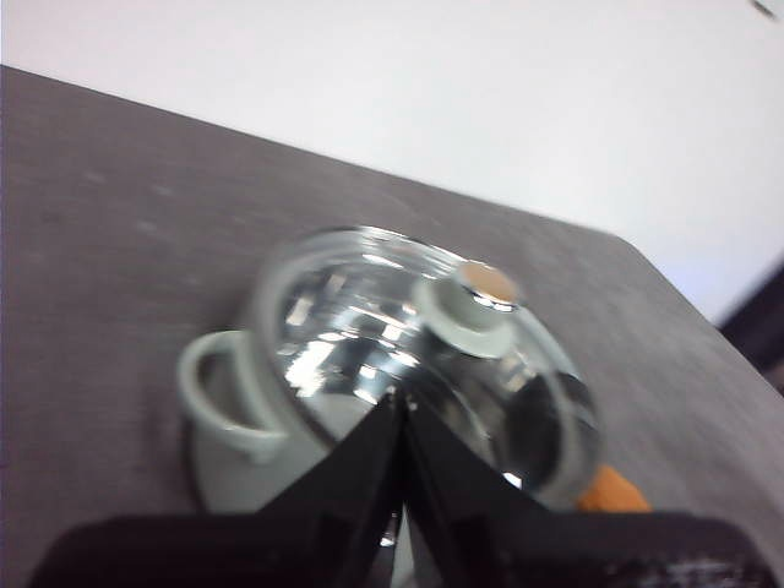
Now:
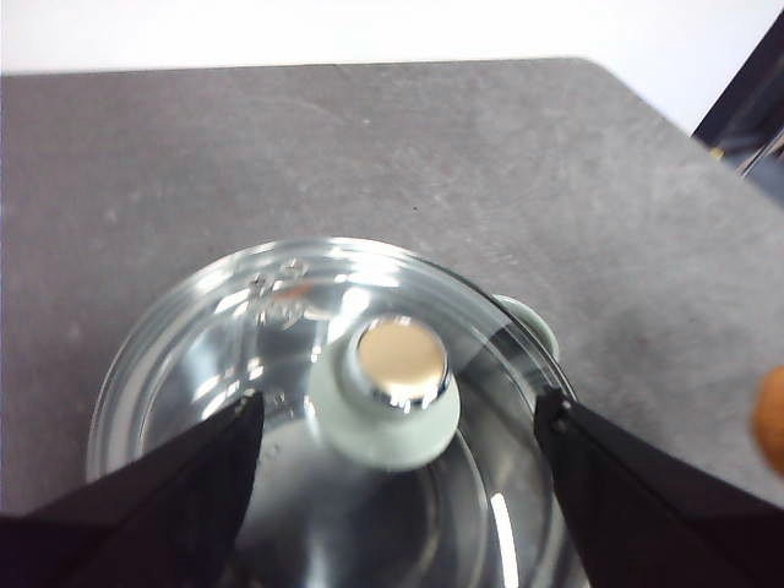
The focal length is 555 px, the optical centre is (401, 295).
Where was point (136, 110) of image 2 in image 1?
[270, 164]
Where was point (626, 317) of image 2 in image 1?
[631, 422]
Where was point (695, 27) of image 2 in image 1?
[716, 241]
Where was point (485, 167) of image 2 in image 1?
[526, 282]
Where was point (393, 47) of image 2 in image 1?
[468, 182]
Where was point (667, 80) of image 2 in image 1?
[686, 280]
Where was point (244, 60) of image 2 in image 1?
[354, 158]
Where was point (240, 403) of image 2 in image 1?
on the gripper
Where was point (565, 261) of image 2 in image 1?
[583, 365]
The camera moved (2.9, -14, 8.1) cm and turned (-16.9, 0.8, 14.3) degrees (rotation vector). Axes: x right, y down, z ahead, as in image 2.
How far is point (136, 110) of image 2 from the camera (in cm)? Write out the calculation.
Match in image 1: (270, 164)
Lens distortion: small
Without the rotation = (270, 164) rotated by (16.9, -0.8, -14.3) degrees = (193, 18)
Disparity in y = 18 - 110 = -92 px
Pixels from centre = 18 - 295 = -277 px
Depth = (focal length × move down - pixels from centre × move ahead) / disparity = (555 × (-14) - (-277) × 8.1) / (-92) = (-7770 - (-2243.7)) / (-92) = -5526.3 / (-92) = 60.1 cm
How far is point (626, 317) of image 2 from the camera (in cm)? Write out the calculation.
Match in image 1: (631, 422)
Lens distortion: small
Without the rotation = (631, 422) rotated by (16.9, -0.8, -14.3) degrees = (624, 199)
Disparity in y = 199 - 317 = -118 px
Pixels from centre = 199 - 295 = -96 px
Depth = (focal length × move down - pixels from centre × move ahead) / disparity = (555 × (-14) - (-96) × 8.1) / (-118) = (-7770 - (-777.6)) / (-118) = -6992.4 / (-118) = 59.3 cm
